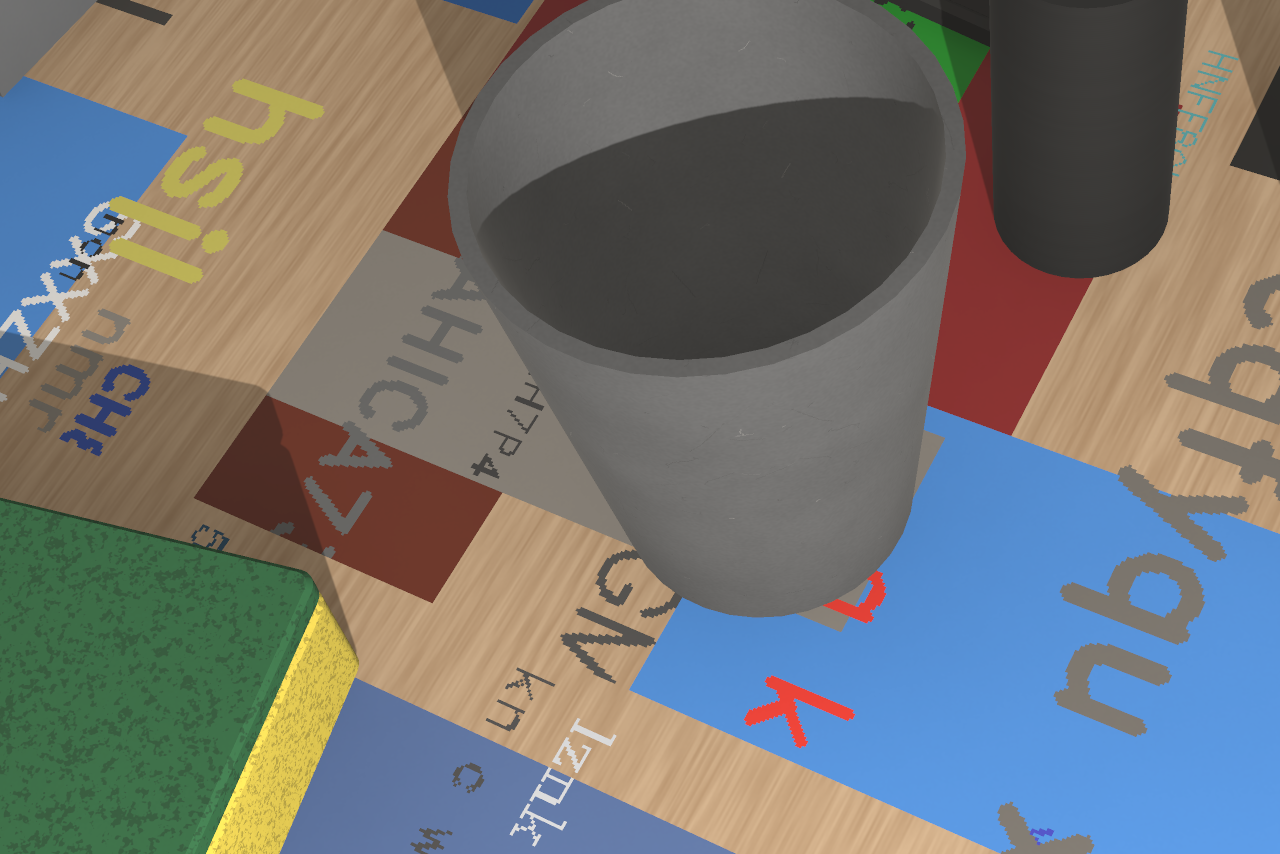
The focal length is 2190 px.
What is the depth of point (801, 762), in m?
0.389
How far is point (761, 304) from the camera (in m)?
0.416
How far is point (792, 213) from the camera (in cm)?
39.5
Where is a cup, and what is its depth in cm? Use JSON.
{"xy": [725, 247], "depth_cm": 40.4}
